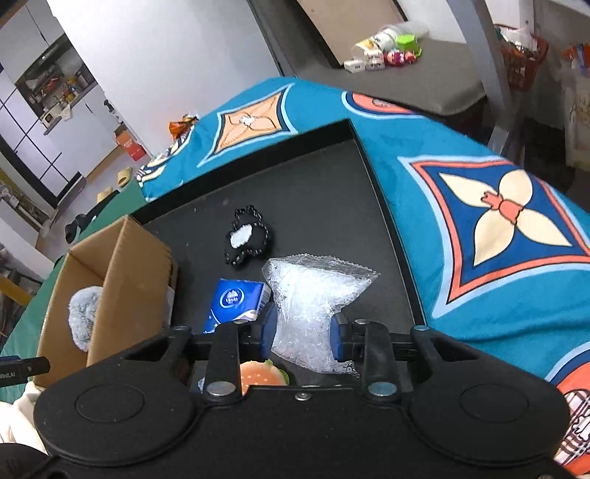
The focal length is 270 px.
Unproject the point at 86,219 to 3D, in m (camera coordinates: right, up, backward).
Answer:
(-1.078, 0.117, -1.057)

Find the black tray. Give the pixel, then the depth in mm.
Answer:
(324, 177), 305 mm

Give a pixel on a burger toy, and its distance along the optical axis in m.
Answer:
(261, 371), 0.177 m

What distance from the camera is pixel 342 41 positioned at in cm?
53.8

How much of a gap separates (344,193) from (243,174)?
15.0cm

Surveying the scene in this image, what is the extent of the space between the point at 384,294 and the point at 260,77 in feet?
5.215

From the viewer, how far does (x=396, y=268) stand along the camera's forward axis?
219mm

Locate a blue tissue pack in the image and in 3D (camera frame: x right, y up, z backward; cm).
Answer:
[236,303], at (-5.7, -5.2, -22.8)

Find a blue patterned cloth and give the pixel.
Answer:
[497, 206]

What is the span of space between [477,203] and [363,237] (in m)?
0.116

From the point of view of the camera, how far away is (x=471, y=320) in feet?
0.567

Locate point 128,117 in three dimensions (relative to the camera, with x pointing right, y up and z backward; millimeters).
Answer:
(-912, 657, -1123)

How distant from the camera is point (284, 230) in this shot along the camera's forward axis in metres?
0.283

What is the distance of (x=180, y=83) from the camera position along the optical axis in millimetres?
1164

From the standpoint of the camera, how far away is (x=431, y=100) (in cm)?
36.8

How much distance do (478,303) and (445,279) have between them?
0.035m

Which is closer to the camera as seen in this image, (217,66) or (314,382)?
(314,382)

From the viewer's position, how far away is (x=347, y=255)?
242 mm

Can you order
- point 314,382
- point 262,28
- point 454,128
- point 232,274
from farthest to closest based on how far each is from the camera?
1. point 262,28
2. point 454,128
3. point 232,274
4. point 314,382

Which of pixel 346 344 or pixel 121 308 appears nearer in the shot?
pixel 346 344

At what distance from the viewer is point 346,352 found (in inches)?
3.66
